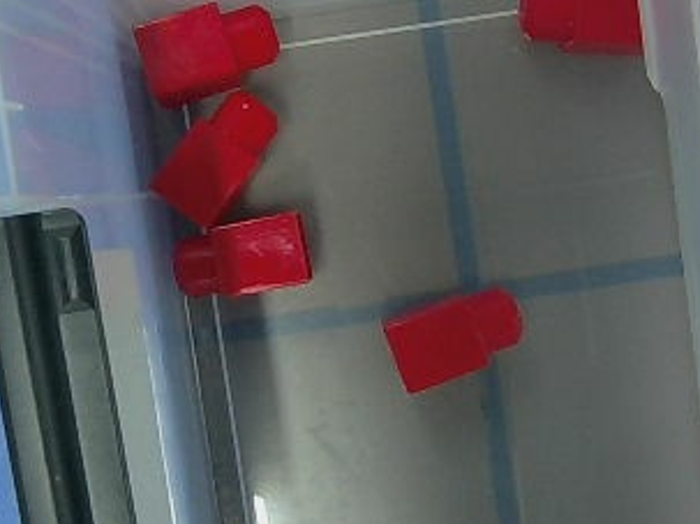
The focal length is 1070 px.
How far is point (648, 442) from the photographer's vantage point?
490 mm

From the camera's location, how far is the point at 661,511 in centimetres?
49.1

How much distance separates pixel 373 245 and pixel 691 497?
0.607 feet

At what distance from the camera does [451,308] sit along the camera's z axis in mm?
448

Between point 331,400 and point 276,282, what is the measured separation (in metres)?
0.072

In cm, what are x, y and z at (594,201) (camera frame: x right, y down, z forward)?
(11.0, -2.7, 48.6)

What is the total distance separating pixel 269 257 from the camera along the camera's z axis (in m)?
0.442

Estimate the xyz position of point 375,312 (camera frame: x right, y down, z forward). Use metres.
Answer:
(0.011, 0.023, 0.484)

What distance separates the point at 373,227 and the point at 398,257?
0.058 feet

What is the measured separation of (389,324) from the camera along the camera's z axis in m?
0.451

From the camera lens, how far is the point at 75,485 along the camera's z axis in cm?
29.3

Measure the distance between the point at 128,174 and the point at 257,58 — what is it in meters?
0.078

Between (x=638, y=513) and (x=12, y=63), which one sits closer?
(x=12, y=63)

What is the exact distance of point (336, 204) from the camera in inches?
18.95

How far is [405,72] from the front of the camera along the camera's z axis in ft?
1.577

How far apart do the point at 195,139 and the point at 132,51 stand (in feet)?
0.160

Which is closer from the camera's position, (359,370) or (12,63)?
(12,63)

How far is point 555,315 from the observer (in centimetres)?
48.7

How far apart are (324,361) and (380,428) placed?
0.129 ft

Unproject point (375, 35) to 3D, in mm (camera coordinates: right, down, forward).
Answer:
(11, -101, 480)

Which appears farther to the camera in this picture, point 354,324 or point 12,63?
point 354,324
